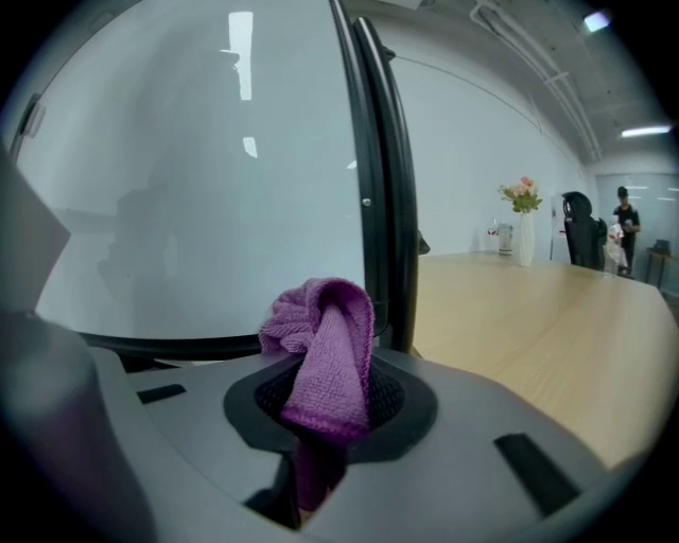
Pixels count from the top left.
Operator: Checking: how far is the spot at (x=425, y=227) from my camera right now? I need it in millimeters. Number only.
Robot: 779
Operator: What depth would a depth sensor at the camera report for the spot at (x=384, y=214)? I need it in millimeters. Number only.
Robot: 105
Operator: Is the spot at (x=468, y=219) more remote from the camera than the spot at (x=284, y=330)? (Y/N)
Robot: Y
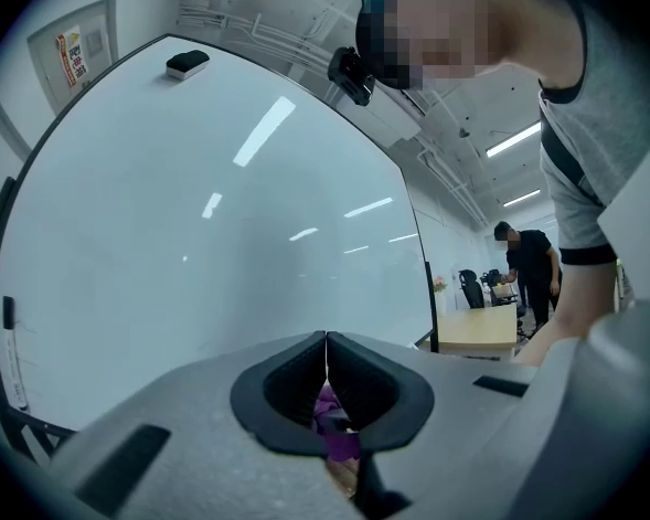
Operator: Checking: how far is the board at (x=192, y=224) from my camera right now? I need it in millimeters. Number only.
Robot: 187
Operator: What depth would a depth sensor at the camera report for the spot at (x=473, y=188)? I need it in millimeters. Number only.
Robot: 3644
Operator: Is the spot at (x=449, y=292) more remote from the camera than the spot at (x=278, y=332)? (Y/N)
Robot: Y
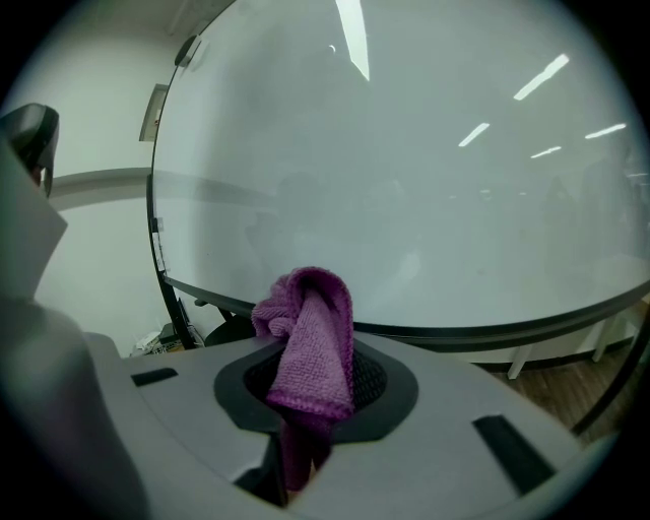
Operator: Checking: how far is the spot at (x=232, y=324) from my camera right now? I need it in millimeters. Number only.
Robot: 699
